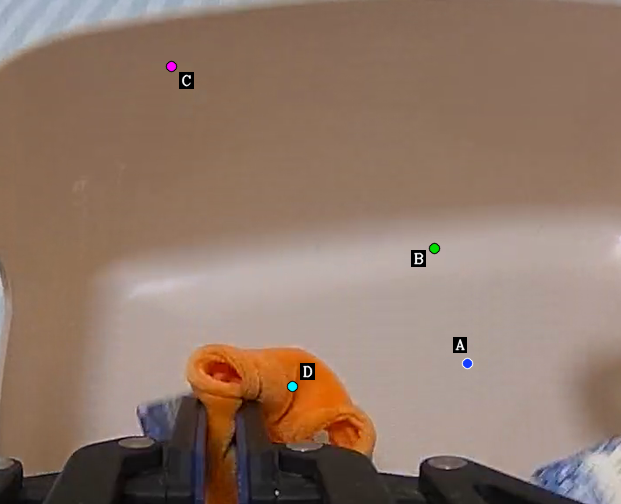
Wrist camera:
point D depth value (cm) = 15
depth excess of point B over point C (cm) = 7
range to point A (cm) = 25
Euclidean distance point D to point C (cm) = 12
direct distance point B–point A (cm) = 6
